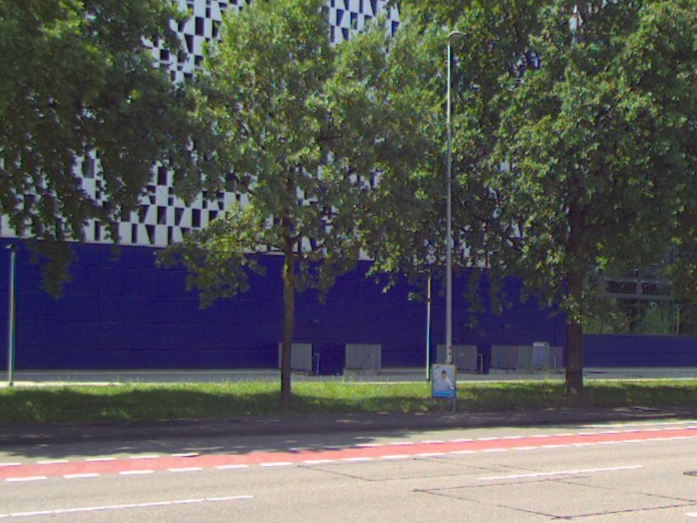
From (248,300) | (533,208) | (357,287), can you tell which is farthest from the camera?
(357,287)

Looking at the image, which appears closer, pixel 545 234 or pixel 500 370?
pixel 545 234

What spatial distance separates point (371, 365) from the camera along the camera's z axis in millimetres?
37678

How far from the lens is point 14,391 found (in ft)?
78.9

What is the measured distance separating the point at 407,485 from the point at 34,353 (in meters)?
27.1

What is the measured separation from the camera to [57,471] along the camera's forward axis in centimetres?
1154

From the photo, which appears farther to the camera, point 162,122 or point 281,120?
point 281,120

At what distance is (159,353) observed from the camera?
3641 centimetres

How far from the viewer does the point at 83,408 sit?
2129 cm

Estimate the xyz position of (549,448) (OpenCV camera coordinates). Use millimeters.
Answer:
(3235, 2883, 14285)

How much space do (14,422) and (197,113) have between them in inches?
286

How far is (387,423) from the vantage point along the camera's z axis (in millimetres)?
20541

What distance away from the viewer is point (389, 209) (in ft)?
86.7

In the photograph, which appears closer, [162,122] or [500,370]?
[162,122]

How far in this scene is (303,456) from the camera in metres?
13.5

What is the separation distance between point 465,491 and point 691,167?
699 inches

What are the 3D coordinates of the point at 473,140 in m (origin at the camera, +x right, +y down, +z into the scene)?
(4.04, -3.74, 29.38)

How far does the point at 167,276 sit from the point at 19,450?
2265 cm

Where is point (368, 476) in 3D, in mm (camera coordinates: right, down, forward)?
(252, 2542, 10981)

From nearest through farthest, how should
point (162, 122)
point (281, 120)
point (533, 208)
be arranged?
point (162, 122) < point (281, 120) < point (533, 208)

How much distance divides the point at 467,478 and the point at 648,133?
1956 centimetres

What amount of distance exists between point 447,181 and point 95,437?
41.7 ft

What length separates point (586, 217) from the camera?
2834cm
